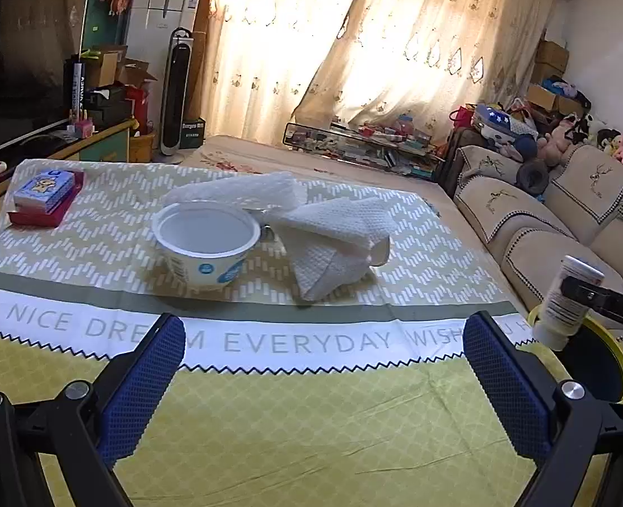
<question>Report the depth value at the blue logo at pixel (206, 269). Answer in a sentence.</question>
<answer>The blue logo at pixel (206, 269) is at a depth of 0.26 metres.</answer>
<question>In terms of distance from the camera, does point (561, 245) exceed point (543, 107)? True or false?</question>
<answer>false</answer>
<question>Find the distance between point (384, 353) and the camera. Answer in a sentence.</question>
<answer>The range from the camera to point (384, 353) is 0.28 metres.</answer>
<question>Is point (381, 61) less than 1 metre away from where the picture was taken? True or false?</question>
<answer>false</answer>
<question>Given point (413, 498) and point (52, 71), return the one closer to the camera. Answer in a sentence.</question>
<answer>Comparing point (413, 498) and point (52, 71), the smaller distance from the camera belongs to point (413, 498).</answer>
